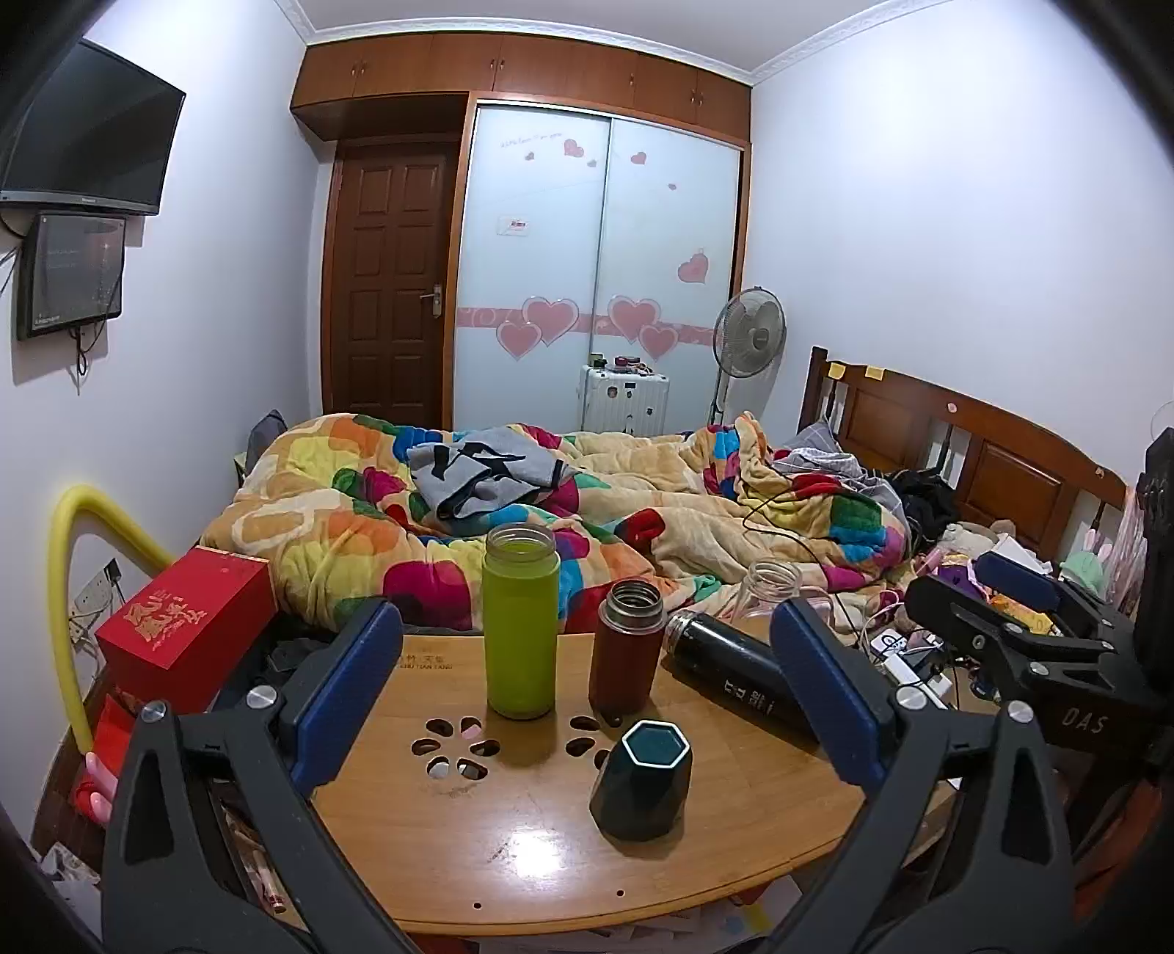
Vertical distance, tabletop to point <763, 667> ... 5.7 centimetres
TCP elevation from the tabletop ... 26.8 centimetres
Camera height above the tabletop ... 34.5 centimetres
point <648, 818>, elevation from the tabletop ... 3.8 centimetres
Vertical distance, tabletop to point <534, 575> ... 16.2 centimetres
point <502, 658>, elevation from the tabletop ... 7.8 centimetres
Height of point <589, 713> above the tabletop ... 0.0 centimetres
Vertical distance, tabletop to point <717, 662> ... 4.3 centimetres
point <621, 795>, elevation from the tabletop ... 5.7 centimetres
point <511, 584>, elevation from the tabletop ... 15.5 centimetres
